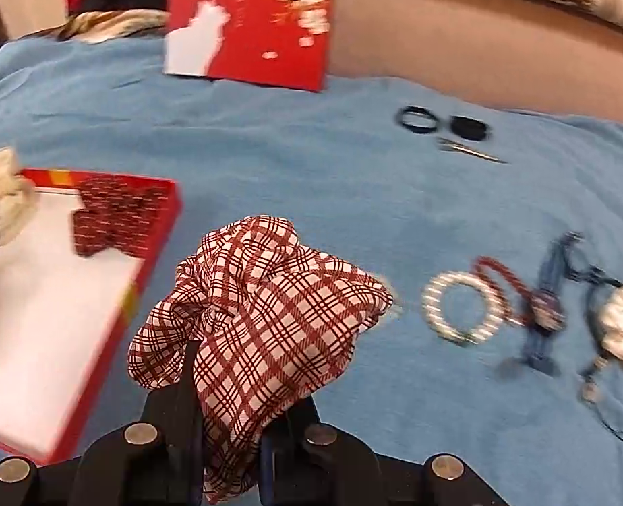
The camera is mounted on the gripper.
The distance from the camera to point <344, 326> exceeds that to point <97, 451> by 2.4 centimetres.
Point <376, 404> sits 27.1 centimetres from the camera.
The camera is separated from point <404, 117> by 50.3 centimetres.
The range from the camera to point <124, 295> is 27.7 centimetres.
